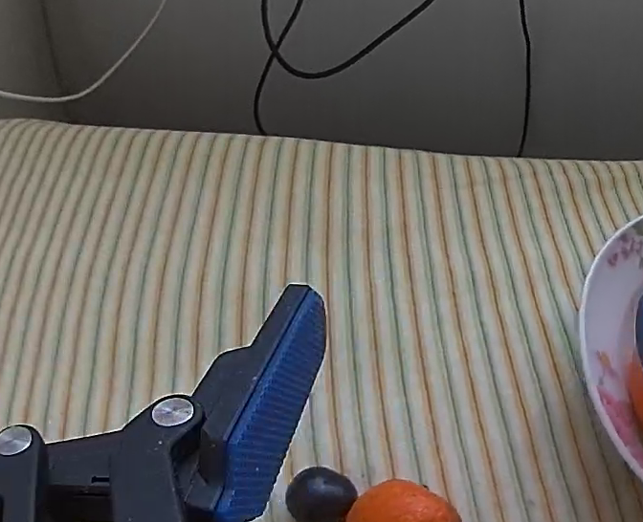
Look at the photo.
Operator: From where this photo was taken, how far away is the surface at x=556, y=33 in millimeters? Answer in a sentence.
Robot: I'd estimate 395mm.
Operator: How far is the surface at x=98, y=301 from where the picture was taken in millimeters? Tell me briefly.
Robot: About 251mm from the camera.
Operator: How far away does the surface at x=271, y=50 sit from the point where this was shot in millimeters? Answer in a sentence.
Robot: I'd say 403mm.
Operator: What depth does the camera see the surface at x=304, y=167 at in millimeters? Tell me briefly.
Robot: Approximately 302mm.
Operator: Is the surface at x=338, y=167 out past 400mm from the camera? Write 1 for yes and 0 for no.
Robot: 0
